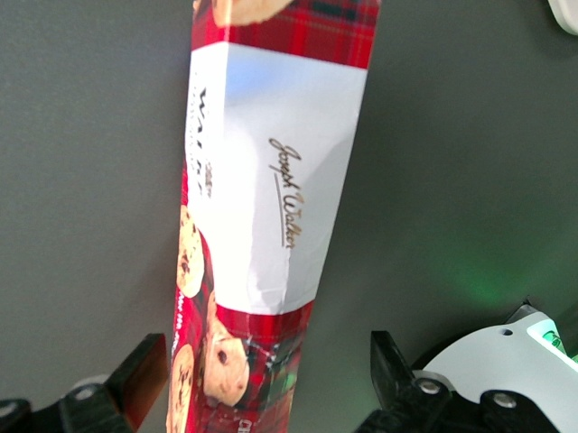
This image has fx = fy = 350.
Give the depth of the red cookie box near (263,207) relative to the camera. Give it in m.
0.095 m
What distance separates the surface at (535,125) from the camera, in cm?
23.0 cm
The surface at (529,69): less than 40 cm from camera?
yes
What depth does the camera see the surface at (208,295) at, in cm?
13.3 cm
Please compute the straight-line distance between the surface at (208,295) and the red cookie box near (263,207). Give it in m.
0.055 m
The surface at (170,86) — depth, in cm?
15.5 cm
